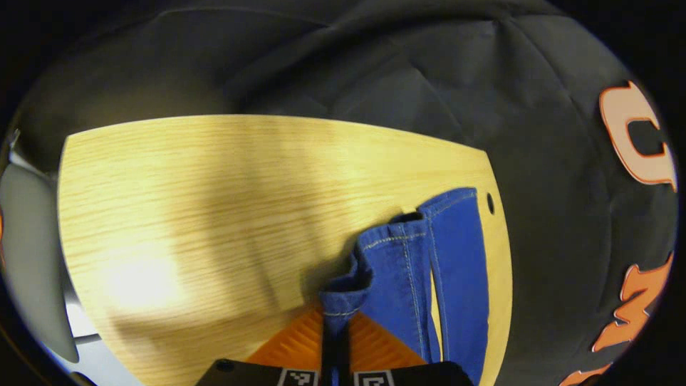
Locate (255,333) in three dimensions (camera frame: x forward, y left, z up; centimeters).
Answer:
(11.5, 5.8, -10.3)

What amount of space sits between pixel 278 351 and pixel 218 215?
0.315 feet

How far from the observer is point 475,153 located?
522mm

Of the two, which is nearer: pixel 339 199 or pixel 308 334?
pixel 308 334

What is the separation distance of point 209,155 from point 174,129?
0.117ft

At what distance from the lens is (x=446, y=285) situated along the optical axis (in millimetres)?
260

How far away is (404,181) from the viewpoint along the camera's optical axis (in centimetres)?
25.7

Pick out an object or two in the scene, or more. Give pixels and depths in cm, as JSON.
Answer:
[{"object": "table", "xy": [201, 203], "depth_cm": 12.1}, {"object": "jeans", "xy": [429, 275], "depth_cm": 22.8}]

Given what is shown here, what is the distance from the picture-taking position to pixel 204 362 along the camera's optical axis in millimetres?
84

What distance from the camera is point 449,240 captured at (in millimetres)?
284

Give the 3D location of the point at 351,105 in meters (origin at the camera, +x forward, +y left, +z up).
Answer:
(0.791, -0.033, 0.369)

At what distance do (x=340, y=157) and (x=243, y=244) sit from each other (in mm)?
118

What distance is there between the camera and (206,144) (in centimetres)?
13.2

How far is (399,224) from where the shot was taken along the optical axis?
0.210 metres

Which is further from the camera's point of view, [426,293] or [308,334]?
[426,293]

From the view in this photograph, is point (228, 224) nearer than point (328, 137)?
Yes

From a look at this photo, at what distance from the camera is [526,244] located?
1.668 feet
